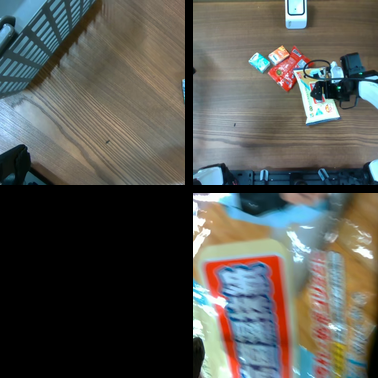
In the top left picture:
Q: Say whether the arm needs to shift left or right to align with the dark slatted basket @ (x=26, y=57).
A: Left, that's it.
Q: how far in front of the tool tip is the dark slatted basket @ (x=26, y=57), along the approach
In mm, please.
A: Close to 184 millimetres.
